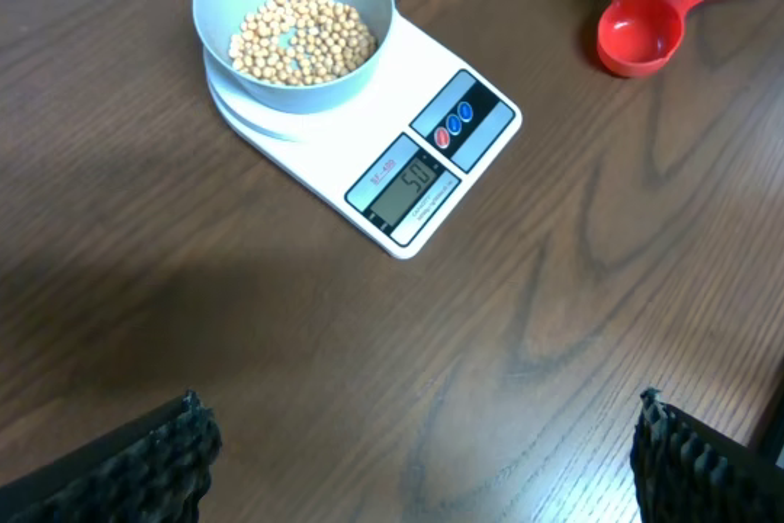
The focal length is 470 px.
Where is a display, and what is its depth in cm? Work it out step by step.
Position in the image: (417, 176)
Endpoints: (380, 218), (426, 165)
Size in pixels = sqrt((426 - 380)^2 + (218 - 165)^2) = 70 px
True size ≈ 5.1 cm
Depth = focal length * true size / size in pixels = 470 * 5.1 / 70 = 34.2 cm
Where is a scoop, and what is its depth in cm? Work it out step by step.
Position in the image: (639, 31)
Endpoints: (598, 38), (681, 38)
Size in pixels = 681 - 598 = 83 px
True size ≈ 6.5 cm
Depth = focal length * true size / size in pixels = 470 * 6.5 / 83 = 36.8 cm
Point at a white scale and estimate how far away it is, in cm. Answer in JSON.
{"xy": [362, 151], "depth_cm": 33.1}
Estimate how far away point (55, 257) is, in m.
0.31
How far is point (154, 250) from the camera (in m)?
0.32
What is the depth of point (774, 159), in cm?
40.1
